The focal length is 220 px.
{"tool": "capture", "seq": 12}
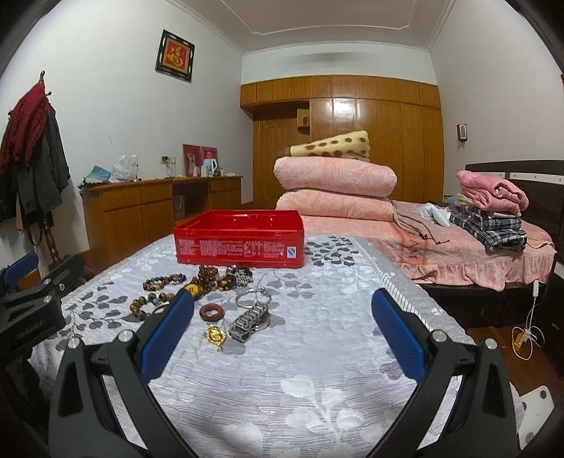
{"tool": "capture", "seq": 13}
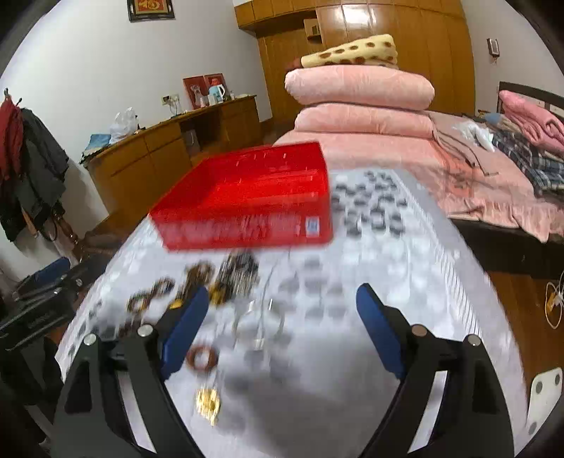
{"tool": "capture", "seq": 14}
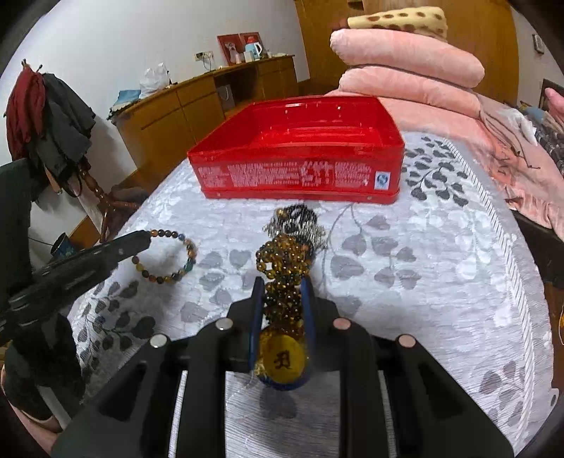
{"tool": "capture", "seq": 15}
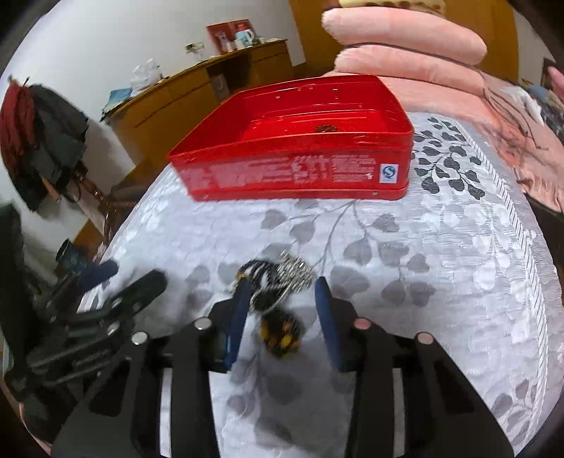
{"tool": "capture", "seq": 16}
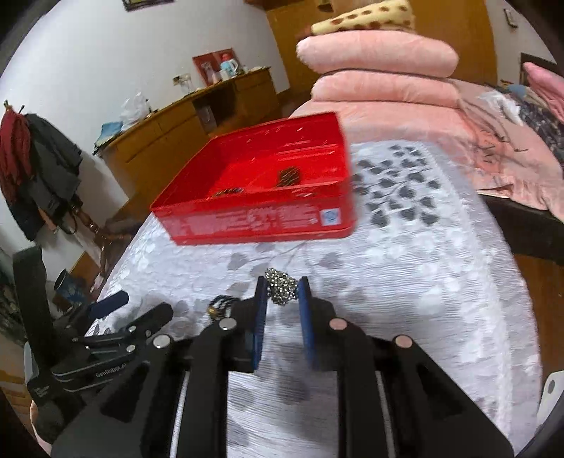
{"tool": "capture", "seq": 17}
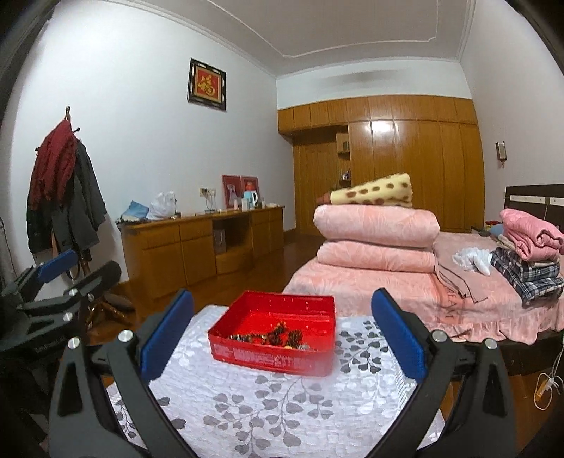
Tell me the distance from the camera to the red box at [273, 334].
Around 0.465 m.
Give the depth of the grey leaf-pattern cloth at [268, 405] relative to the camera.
It's 0.270 m away.
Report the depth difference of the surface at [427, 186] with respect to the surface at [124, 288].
That's about 1.145 m.
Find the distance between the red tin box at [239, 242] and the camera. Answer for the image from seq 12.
About 0.369 m.
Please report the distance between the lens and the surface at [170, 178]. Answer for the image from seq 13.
It's 1.594 m away.
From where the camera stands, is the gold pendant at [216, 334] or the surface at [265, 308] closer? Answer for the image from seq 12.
The gold pendant at [216, 334], by the look of it.
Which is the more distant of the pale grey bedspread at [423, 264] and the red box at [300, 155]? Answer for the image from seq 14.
The red box is deeper.
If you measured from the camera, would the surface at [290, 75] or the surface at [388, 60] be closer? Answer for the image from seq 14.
The surface at [388, 60] is nearer the lens.
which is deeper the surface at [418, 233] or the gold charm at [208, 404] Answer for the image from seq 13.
The surface at [418, 233], I'd say.
